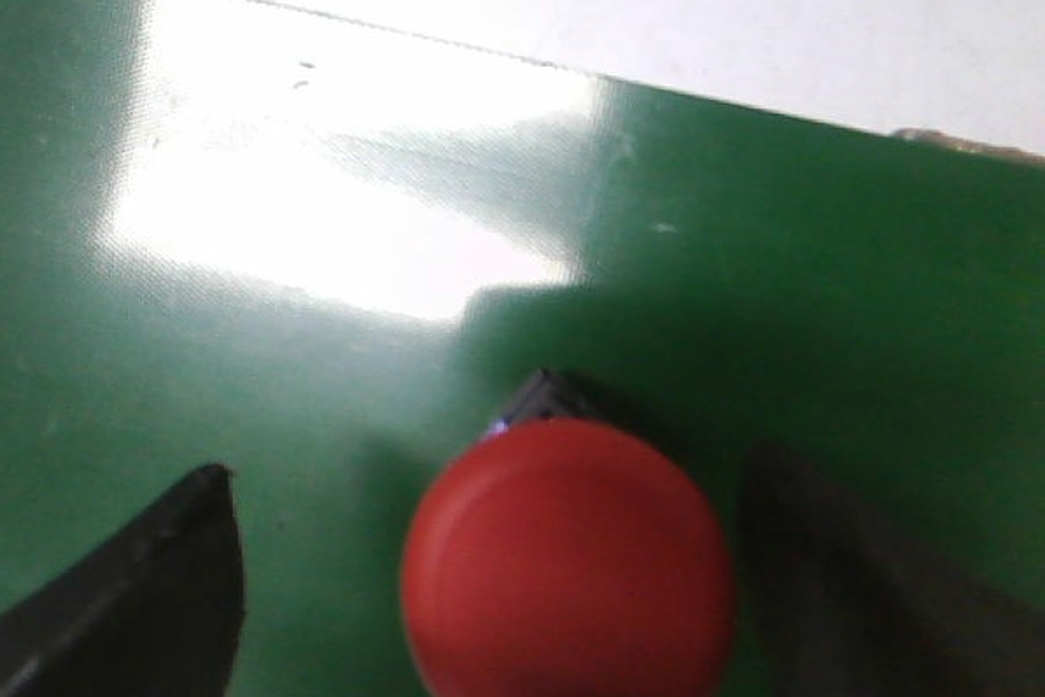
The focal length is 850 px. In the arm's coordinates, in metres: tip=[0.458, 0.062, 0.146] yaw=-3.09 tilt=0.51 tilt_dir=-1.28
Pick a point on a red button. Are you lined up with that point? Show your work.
Red button: pixel (568, 582)
Spot straight below the gripper: (496, 521)
Gap right in the image ≈ 0.011 m
Gap up in the image ≈ -0.004 m
Image right, in the arm's axes = (cos(yaw), sin(yaw)) = (cos(-3.09), sin(-3.09)) = (-0.999, -0.052)
Image up, in the arm's axes = (-sin(yaw), cos(yaw)) = (0.052, -0.999)
Move = gap right × image right + gap up × image up = 0.011 × (-0.999, -0.052) + (-0.004) × (0.052, -0.999) = (-0.011, 0.003) m
New position = tip + move = (0.458, 0.062) + (-0.011, 0.003) = (0.447, 0.065) m
Length of the move = √((-0.011)² + 0.003²) = 0.011 m
Lined up (within 0.02 m)? 0.011 < 0.02, so yes
